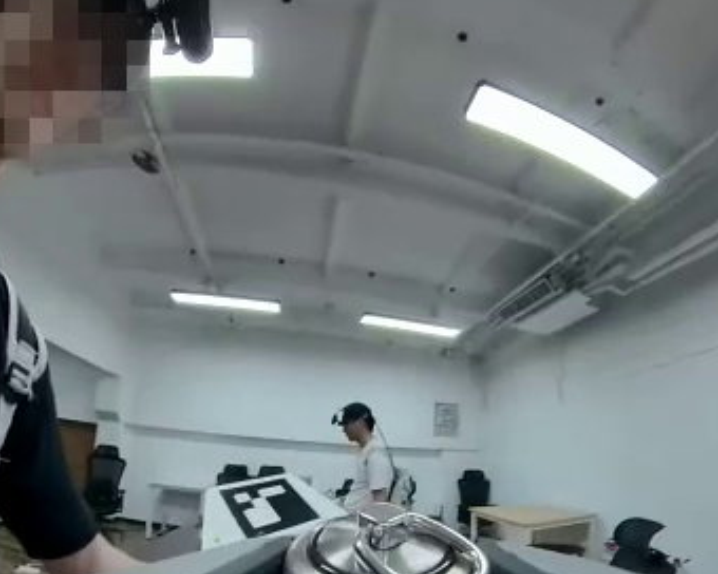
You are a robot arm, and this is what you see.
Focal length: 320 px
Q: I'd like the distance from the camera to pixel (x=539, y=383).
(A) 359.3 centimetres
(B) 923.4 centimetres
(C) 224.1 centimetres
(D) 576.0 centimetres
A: A
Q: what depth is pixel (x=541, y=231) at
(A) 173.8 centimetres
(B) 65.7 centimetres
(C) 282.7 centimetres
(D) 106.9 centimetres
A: C
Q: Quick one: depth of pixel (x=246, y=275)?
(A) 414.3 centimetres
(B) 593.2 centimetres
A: A
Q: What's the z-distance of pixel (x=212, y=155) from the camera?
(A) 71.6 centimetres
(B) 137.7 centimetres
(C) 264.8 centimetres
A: C
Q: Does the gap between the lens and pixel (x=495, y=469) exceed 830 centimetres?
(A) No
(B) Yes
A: A
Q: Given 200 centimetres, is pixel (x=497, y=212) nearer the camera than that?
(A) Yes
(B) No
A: B
